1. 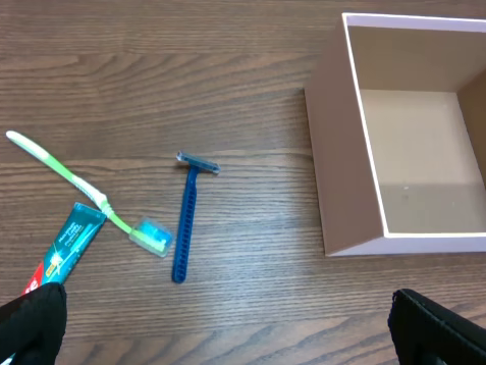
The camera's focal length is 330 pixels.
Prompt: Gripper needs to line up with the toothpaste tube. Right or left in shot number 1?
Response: Left.

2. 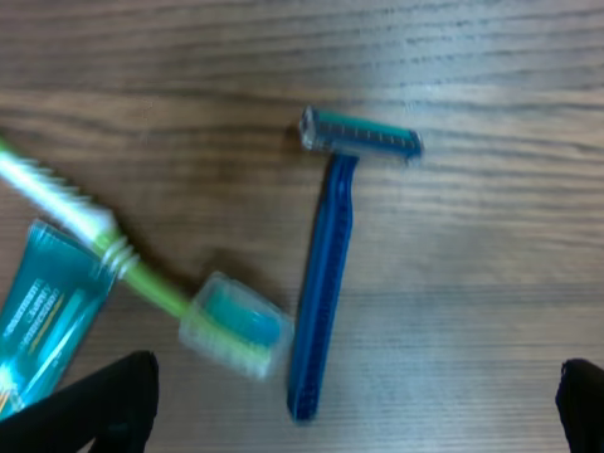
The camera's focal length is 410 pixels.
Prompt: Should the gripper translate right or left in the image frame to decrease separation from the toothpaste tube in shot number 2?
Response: Left.

